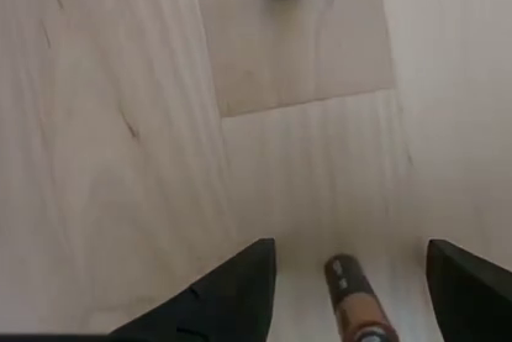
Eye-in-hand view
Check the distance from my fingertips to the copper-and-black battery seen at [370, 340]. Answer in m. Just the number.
0.041
